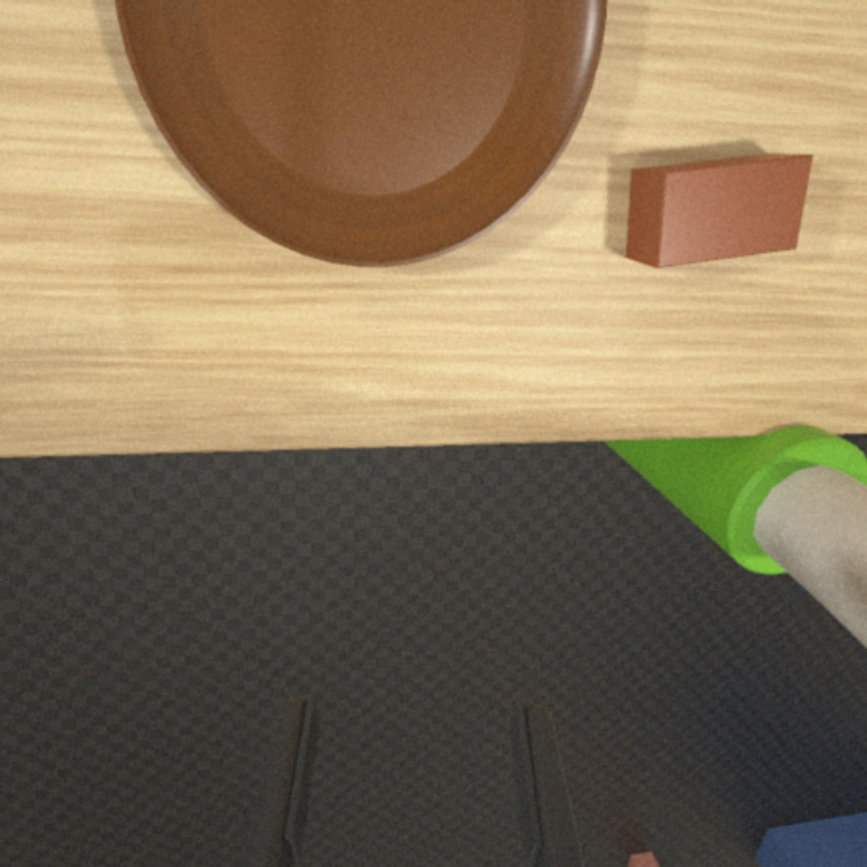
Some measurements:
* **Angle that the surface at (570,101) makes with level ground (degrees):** 38
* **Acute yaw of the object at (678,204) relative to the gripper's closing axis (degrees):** 6
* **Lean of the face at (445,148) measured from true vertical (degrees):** 90
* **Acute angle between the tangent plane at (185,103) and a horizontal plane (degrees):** 28
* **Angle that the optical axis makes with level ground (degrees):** 62
